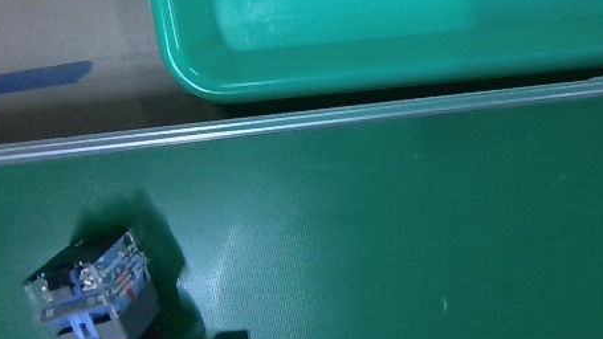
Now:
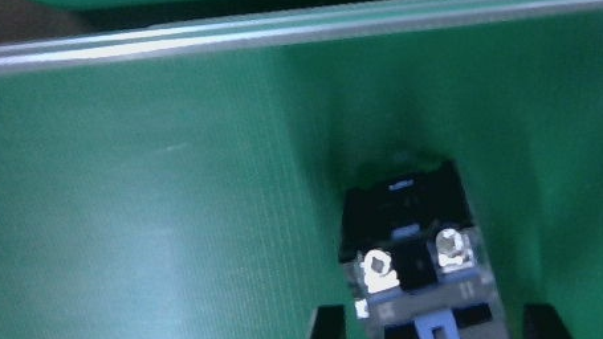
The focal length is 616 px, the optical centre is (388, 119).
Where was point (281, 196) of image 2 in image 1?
[356, 216]
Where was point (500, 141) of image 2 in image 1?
[486, 181]
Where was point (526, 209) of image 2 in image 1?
[505, 225]
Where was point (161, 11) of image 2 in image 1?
[274, 103]
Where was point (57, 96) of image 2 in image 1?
[232, 156]
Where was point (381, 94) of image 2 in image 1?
[415, 154]
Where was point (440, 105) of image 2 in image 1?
[450, 160]
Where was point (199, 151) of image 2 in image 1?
[309, 188]
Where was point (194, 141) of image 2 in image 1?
[306, 182]
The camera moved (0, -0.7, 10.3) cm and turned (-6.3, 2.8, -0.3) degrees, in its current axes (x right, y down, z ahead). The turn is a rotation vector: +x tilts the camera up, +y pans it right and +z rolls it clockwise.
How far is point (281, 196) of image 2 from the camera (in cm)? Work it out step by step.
Same point in image 1: (356, 216)
Lens distortion: small
Without the rotation = (356, 216) rotated by (6.3, -2.8, 0.3) degrees = (326, 147)
Disparity in y = 147 - 196 = -49 px
Pixels from centre = 147 - 119 = 28 px
Depth = (focal length * move down - pixels from centre * move ahead) / disparity = (616 * (-0.7) - 28 * 10.3) / (-49) = (-431.2 - 288.4) / (-49) = -719.6 / (-49) = 14.7 cm
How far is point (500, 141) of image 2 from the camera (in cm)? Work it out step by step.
Same point in image 1: (486, 181)
Lens distortion: small
Without the rotation = (486, 181) rotated by (6.3, -2.8, 0.3) degrees = (455, 113)
Disparity in x = 455 - 500 = -45 px
Pixels from centre = 455 - 388 = 67 px
Depth = (focal length * move right - pixels from centre * move ahead) / disparity = (616 * 0 - 67 * 10.3) / (-45) = (0 - 690.1) / (-45) = -690.1 / (-45) = 15.3 cm
